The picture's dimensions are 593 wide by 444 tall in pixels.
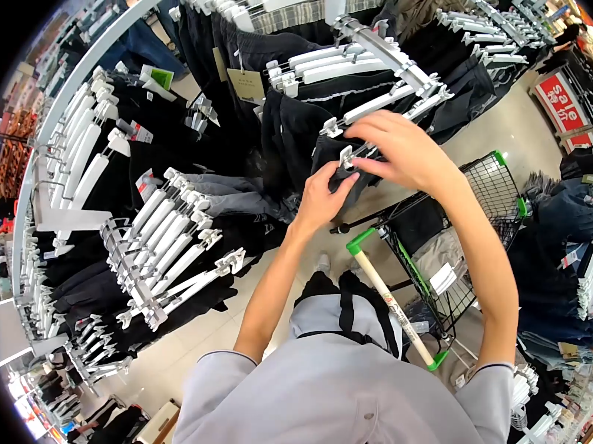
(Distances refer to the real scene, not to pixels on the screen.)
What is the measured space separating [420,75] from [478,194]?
1084mm

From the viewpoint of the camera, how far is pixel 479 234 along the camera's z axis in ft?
0.723

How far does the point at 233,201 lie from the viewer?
1.522 feet

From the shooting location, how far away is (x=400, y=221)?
884 millimetres

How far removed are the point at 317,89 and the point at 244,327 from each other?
479 mm

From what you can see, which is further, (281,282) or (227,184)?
(227,184)

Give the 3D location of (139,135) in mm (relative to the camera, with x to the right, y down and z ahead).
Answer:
(-335, -185, 367)

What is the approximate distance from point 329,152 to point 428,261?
0.654 meters

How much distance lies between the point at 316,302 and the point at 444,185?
448 millimetres

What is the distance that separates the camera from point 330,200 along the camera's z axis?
39.8 centimetres

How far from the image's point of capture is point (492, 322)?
0.689 feet

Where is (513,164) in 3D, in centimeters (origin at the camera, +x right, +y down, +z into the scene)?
(211.7, -63.3, 141.1)

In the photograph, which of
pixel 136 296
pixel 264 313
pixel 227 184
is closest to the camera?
pixel 136 296

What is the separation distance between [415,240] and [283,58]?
2.769 feet

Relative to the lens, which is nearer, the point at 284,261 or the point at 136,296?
the point at 136,296

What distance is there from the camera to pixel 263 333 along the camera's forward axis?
38.8 cm

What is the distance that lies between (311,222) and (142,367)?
205.6 cm

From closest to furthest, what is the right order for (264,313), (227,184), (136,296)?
1. (136,296)
2. (264,313)
3. (227,184)

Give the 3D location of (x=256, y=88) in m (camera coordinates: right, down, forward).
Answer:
(-0.091, -0.284, 0.419)

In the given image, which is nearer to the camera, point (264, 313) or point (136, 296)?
point (136, 296)

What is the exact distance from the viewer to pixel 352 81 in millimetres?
409

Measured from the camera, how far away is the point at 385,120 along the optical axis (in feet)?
0.847

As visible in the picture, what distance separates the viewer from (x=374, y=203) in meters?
1.586
